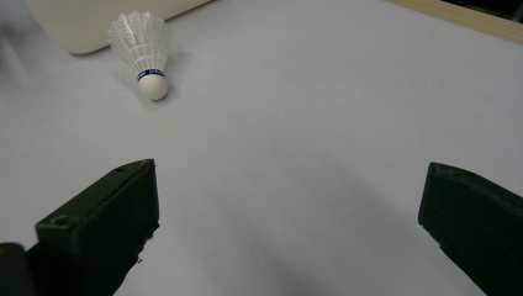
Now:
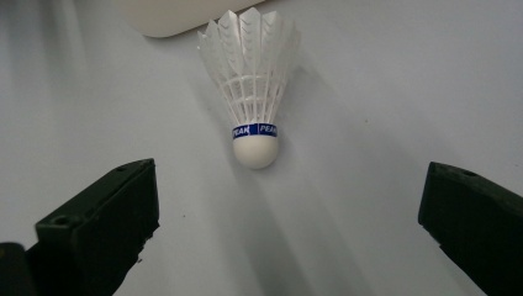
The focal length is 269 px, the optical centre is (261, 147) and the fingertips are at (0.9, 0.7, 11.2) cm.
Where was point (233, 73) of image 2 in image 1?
[130, 45]
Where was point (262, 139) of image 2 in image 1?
[153, 77]
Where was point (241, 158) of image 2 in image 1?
[143, 91]
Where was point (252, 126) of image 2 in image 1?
[146, 71]
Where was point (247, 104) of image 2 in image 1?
[141, 60]
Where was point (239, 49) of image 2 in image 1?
[131, 32]
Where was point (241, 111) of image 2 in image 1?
[139, 66]
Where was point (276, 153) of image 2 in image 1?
[165, 86]
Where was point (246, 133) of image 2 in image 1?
[143, 75]
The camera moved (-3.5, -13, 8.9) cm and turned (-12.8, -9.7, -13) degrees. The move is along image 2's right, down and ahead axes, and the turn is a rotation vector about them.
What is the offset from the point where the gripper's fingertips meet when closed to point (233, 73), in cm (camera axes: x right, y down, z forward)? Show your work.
Same point in image 1: (130, 45)
Lens distortion: small
With the camera's turn undone = (130, 45) rotated by (12.8, 9.7, 13) degrees = (204, -47)
Disparity in y = -47 − 73 = -120 px
Pixels from centre = -47 − 147 = -194 px
Depth = (focal length × move down − pixels from centre × move ahead) ÷ disparity = (269 × (-13) − (-194) × 8.9) ÷ (-120) = (-3497 − (-1726.6)) ÷ (-120) = -1770.4 ÷ (-120) = 14.8 cm
Right of the camera = (x − centre x) × depth ÷ focal length = (233 − 261) × 14.8 ÷ 269 = -1.5 cm
Down from the camera = (y − centre y) × depth ÷ focal length = (73 − 147) × 14.8 ÷ 269 = -4.1 cm
Offset = (right, down, depth) − fingertips = (-1.5, -4.1, 14.8) − (0.9, 0.7, 11.2) = (-2.4, -4.8, 3.6) cm
Between the fingers? no
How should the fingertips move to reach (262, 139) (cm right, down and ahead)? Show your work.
Same point in image 1: (153, 77)
Lens distortion: small
With the camera's turn undone = (153, 77) rotated by (12.8, 9.7, 13) degrees = (221, -6)
Disparity in y = -6 − 139 = -145 px
Pixels from centre = -6 − 147 = -153 px
Depth = (focal length × move down − pixels from centre × move ahead) ÷ disparity = (269 × (-13) − (-153) × 8.9) ÷ (-145) = (-3497 − (-1361.7)) ÷ (-145) = -2135.3 ÷ (-145) = 14.7 cm
Right of the camera = (x − centre x) × depth ÷ focal length = (262 − 261) × 14.7 ÷ 269 = 0.1 cm
Down from the camera = (y − centre y) × depth ÷ focal length = (139 − 147) × 14.7 ÷ 269 = -0.4 cm
Offset = (right, down, depth) − fingertips = (0.1, -0.4, 14.7) − (0.9, 0.7, 11.2) = (-0.8, -1.1, 3.5) cm
Between the fingers? no
